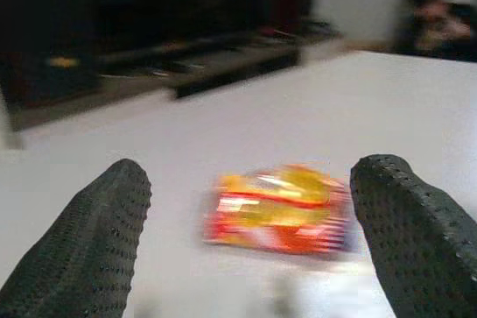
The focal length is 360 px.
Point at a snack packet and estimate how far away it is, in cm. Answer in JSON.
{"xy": [280, 210], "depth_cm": 24.7}
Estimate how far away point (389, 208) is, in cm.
8.0
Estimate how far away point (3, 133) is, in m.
0.843
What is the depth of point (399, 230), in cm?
7.6
